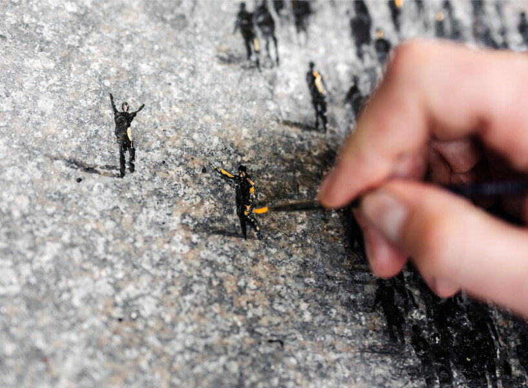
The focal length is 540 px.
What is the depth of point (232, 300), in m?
0.138
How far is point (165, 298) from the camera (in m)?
0.134
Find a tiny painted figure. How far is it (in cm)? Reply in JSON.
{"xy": [124, 134], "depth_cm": 14.9}
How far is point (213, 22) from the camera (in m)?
0.177
